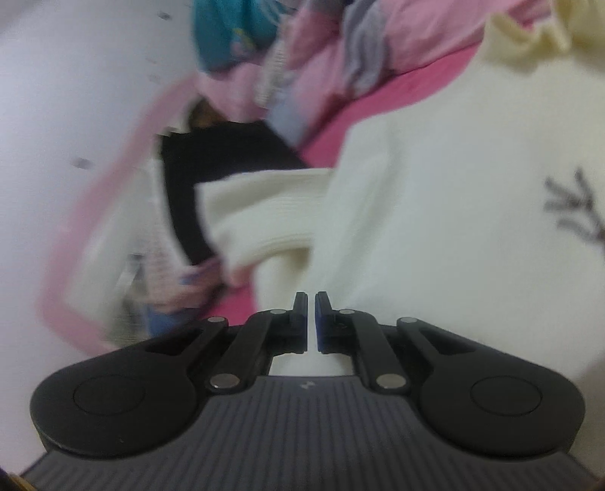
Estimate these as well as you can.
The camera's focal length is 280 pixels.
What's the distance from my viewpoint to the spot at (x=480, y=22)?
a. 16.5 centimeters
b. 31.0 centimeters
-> a
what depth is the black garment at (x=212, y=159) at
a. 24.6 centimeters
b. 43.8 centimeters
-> b
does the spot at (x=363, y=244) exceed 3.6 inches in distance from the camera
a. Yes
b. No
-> a
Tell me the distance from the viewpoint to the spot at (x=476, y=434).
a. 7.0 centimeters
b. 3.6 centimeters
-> b
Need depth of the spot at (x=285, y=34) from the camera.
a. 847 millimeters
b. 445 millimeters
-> b
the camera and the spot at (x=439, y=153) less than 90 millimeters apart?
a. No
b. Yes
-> a
